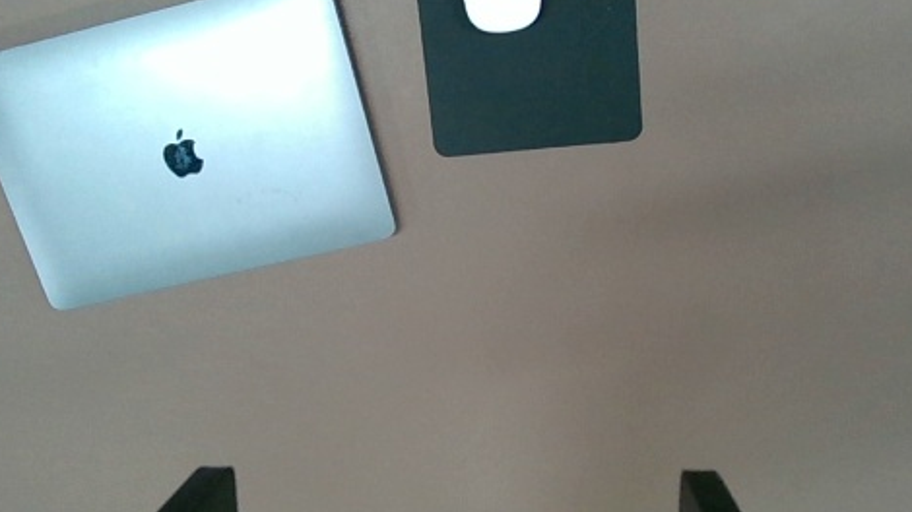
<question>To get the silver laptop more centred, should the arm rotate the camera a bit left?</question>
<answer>Yes</answer>
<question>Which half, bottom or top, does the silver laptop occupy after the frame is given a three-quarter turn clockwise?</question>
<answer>Bottom</answer>
